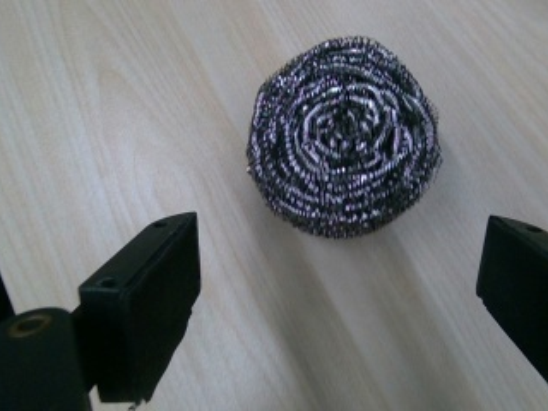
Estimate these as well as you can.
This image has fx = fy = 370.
As far as I can tell, the round steel-wool scourer is 105 mm from the camera.
To fit around the round steel-wool scourer, the fingers should spread 56 mm.
